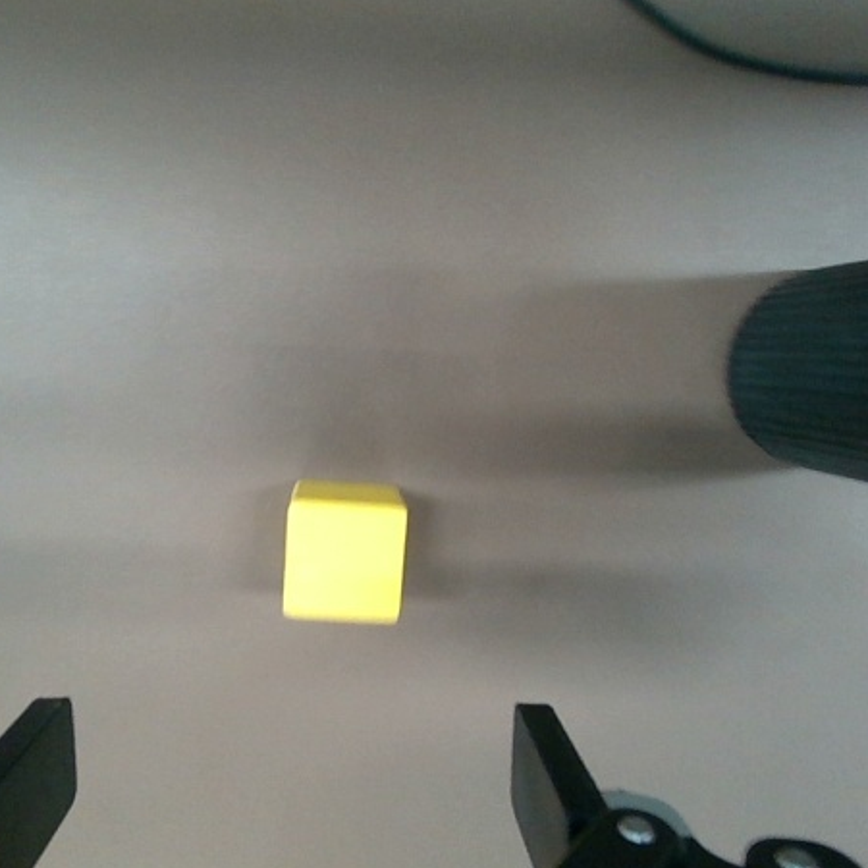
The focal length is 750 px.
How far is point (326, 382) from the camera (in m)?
0.353
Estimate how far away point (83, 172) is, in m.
0.336
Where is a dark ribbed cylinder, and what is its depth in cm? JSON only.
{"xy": [843, 375], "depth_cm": 27.2}
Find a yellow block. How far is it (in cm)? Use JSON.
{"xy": [348, 525], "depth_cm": 30.8}
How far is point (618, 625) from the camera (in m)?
0.375
